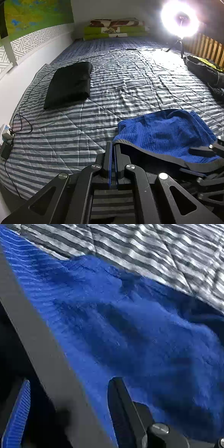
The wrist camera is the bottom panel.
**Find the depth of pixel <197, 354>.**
The z-distance from the camera to pixel <197, 354> is 20.7 cm.

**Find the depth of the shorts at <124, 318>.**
The z-distance from the camera to the shorts at <124, 318> is 21.8 cm.

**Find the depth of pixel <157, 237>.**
The z-distance from the camera to pixel <157, 237> is 31.3 cm.

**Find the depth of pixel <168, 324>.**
The z-distance from the camera to pixel <168, 324> is 21.8 cm.

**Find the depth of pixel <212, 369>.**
The z-distance from the camera to pixel <212, 369> is 20.4 cm.

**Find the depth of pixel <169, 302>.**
The z-distance from the camera to pixel <169, 302> is 24.2 cm.

